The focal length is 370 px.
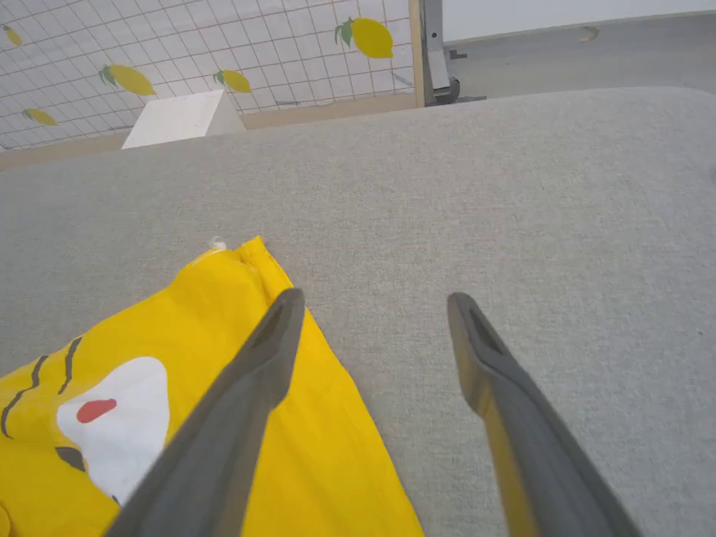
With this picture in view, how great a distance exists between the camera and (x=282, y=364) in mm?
88

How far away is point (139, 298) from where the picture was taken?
1.028 ft

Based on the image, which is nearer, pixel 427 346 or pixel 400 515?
pixel 400 515

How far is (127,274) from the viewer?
0.330 m

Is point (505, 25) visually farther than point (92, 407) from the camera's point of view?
Yes

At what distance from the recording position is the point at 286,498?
212 mm

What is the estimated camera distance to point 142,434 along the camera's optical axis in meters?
0.237

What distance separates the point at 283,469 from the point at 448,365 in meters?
0.119

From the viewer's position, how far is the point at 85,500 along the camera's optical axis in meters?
0.238

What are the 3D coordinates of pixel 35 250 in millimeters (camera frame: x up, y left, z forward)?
(19, 334, 377)

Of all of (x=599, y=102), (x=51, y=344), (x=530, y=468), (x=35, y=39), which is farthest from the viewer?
(x=35, y=39)

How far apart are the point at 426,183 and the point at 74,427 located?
0.320 meters

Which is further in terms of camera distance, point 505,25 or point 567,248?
point 505,25

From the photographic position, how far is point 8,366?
305 millimetres

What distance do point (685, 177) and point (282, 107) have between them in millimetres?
878

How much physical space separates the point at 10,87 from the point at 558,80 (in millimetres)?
1422

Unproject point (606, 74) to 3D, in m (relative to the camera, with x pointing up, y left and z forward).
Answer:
(0.485, -0.623, 0.895)

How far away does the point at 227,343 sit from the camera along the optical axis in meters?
0.274

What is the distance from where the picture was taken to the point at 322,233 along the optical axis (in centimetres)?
31.3

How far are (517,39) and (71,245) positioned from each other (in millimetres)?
1096

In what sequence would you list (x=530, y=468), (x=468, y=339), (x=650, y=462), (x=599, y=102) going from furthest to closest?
1. (x=599, y=102)
2. (x=650, y=462)
3. (x=468, y=339)
4. (x=530, y=468)

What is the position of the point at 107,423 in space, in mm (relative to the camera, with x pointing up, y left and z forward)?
(-103, 165, 242)

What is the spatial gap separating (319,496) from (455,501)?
7.7cm
